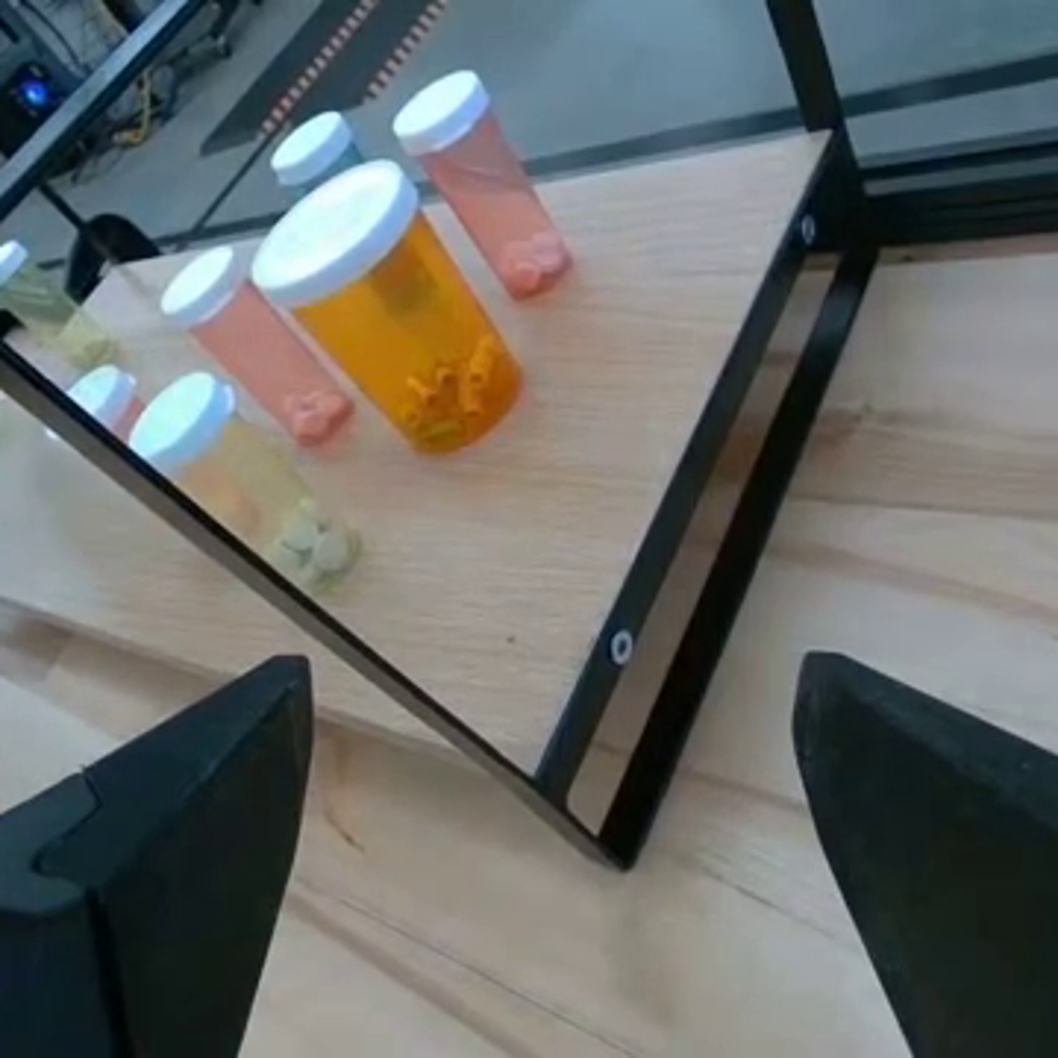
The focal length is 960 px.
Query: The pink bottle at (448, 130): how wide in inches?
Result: about 0.9 in
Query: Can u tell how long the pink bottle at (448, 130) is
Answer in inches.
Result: about 2.5 in
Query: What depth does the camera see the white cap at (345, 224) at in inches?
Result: about 8.7 in
